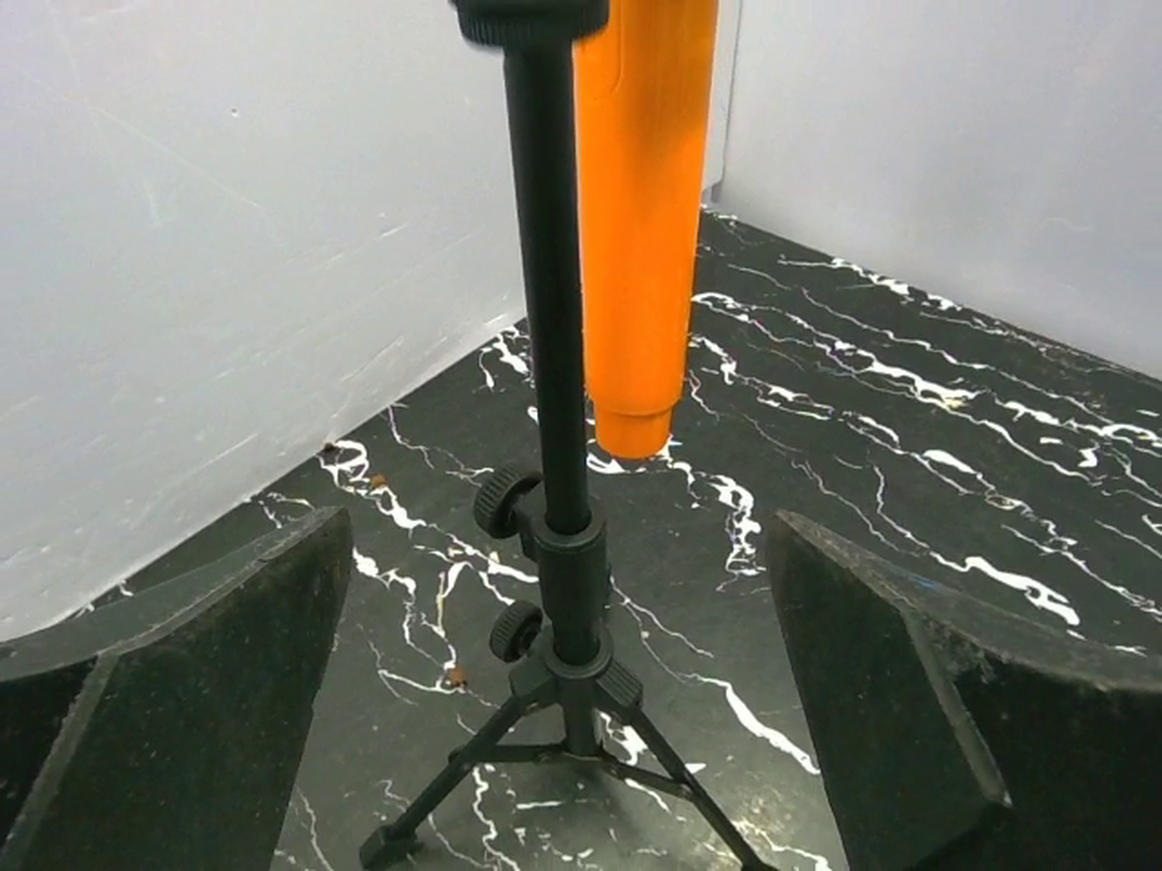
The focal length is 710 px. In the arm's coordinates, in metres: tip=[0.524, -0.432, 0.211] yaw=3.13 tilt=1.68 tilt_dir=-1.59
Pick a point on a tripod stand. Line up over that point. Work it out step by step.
Tripod stand: at (554, 490)
Spot straight below the gripper: (580, 830)
Error right in the image ≈ -0.001 m
Error up in the image ≈ 0.016 m
Image right, in the arm's axes = (cos(yaw), sin(yaw)) = (cos(3.13), sin(3.13)) = (-1.000, 0.012)
Image up, in the arm's axes = (-sin(yaw), cos(yaw)) = (-0.012, -1.000)
Move = error right · image right + error up · image up = -0.001 · (-1.000, 0.012) + 0.016 · (-0.012, -1.000) = (0.001, -0.016) m
Target = tip + move = (0.524, -0.432) + (0.001, -0.016) = (0.525, -0.448) m
Distance to move = √(0.001² + (-0.016)²) = 0.016 m
Lined up before moving (within 0.02 m)? 0.016 < 0.02, so yes
